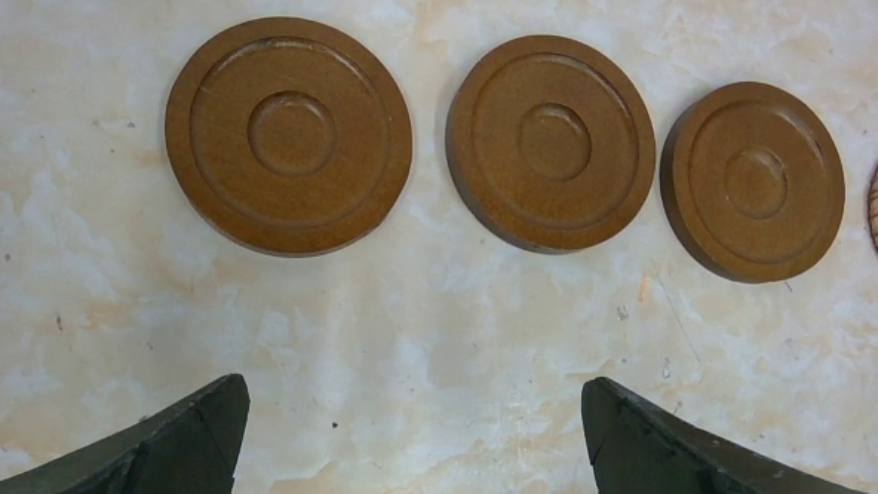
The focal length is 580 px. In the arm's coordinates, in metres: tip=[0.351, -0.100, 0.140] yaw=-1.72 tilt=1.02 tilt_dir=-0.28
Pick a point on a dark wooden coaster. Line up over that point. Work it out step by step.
Dark wooden coaster: at (751, 165)
Going straight down, the gripper lands at: (363, 395)
Offset right in the picture ≈ 0.210 m
Offset up in the picture ≈ 0.125 m
Picture right, in the arm's axes = (cos(yaw), sin(yaw)) = (cos(-1.72), sin(-1.72)) = (-0.149, -0.989)
Picture up, in the arm's axes = (-sin(yaw), cos(yaw)) = (0.989, -0.149)
Move = offset right × picture right + offset up × picture up = 0.210 × (-0.149, -0.989) + 0.125 × (0.989, -0.149) = (0.092, -0.226) m
Target = tip + move = (0.351, -0.100) + (0.092, -0.226) = (0.443, -0.326) m
Distance to move = √(0.092² + (-0.226)²) = 0.244 m
Lined up to begin with (within 0.02 m)? 0.244 ≥ 0.02, so no
